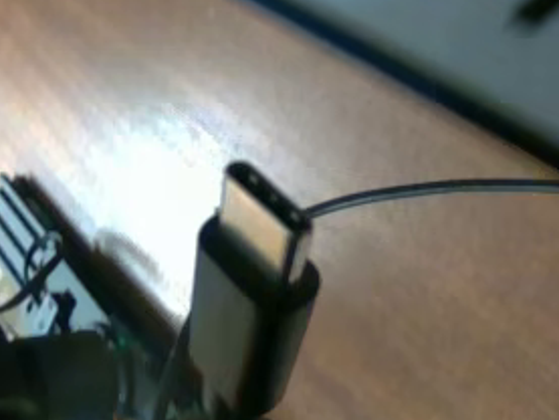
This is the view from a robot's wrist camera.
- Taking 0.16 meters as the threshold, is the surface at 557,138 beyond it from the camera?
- yes
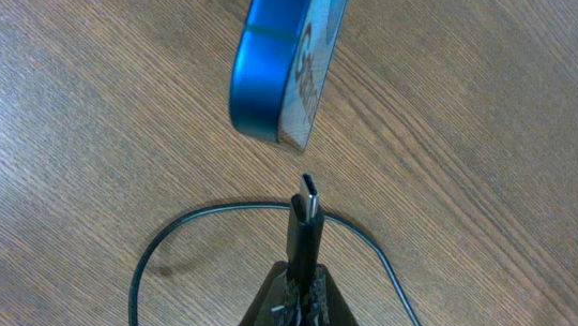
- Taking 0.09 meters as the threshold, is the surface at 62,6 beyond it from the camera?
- yes
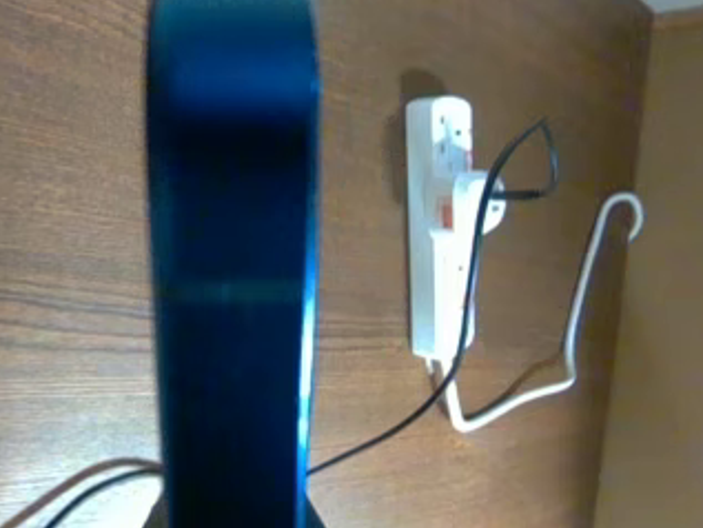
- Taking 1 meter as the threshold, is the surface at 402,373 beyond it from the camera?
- no
